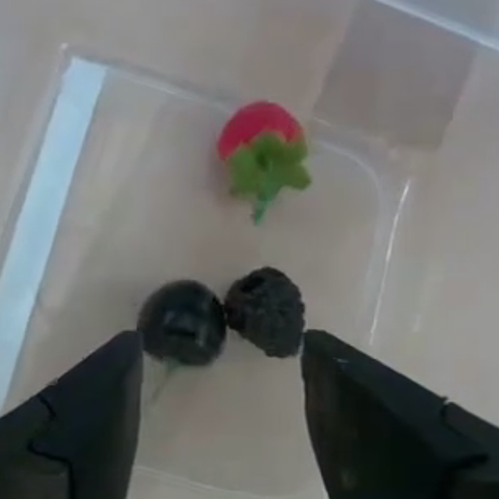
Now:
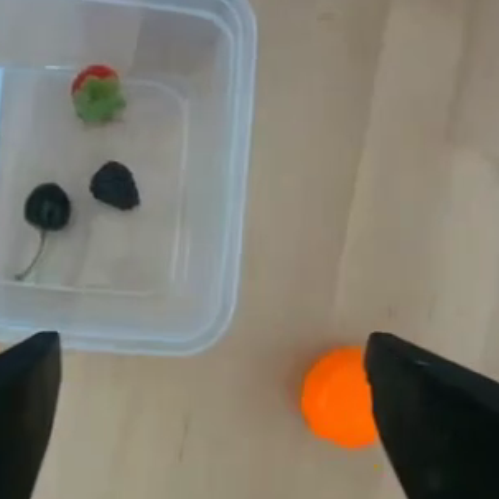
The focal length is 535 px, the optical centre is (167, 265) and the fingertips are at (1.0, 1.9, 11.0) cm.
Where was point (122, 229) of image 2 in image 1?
[254, 386]
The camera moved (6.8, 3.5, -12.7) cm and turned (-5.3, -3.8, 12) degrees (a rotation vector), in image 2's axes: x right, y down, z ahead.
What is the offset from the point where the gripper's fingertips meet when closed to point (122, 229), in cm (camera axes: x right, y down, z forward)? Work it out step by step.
In image 1: (254, 386)
Lens distortion: small
Corrected for the turn = (254, 386) rotated by (5.3, 3.8, -12) degrees = (307, 312)
Parallax in x = 307 - 122 = 185 px
Pixels from centre = 307 - 167 = 140 px
Depth = (focal length * move right - pixels from centre * move ahead) / parallax = (535 * 6.8 - 140 * (-12.7)) / 185 = (3638 - (-1778)) / 185 = 5416 / 185 = 29.3 cm
Right of the camera = (x - centre x) * depth / focal length = (122 - 167) * 29.3 / 535 = -2.5 cm
Down from the camera = (y - centre y) * depth / focal length = (229 - 265) * 29.3 / 535 = -2.0 cm
From the fingertips = (right, down, depth) - fingertips = (-2.5, -2.0, 29.3) - (1.0, 1.9, 11.0) = (-3.5, -3.9, 18.3) cm
Between the fingers? no
